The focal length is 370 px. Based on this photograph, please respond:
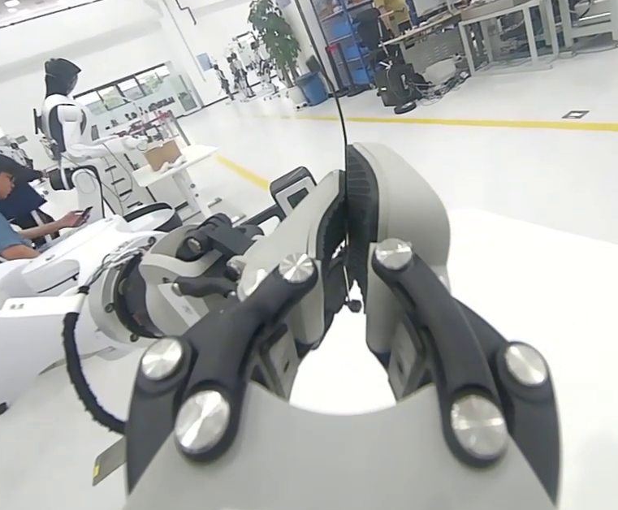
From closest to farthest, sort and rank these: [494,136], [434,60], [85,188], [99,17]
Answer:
1. [494,136]
2. [85,188]
3. [434,60]
4. [99,17]

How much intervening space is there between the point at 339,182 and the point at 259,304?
0.170ft

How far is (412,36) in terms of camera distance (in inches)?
130.97

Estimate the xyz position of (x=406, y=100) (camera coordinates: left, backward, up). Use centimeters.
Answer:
(-104.8, -354.1, 165.8)

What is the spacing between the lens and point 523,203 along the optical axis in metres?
1.640

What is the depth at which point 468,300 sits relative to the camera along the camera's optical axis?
1.691 feet

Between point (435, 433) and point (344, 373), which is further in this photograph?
point (344, 373)

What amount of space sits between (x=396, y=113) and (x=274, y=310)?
12.586 feet

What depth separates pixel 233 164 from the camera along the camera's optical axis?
416.0 centimetres

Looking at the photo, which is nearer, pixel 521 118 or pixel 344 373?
pixel 344 373

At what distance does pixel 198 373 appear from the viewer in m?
0.076

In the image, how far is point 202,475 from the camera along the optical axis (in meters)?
0.066

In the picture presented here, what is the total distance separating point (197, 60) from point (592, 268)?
21.714 feet

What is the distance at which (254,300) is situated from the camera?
87 mm

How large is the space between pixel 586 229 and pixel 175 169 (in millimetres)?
2455

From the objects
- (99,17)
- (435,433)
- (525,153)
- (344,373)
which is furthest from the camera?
(99,17)

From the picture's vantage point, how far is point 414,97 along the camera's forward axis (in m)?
3.545

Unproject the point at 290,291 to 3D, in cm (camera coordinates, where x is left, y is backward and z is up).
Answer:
(0.4, -8.9, -0.7)

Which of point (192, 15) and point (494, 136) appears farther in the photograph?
point (192, 15)

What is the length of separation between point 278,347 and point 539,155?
7.554 ft

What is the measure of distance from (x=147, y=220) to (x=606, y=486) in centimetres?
295.8

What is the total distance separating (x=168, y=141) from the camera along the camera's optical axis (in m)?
2.741

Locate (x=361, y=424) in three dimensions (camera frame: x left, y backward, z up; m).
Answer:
(-0.009, -0.068, -0.027)
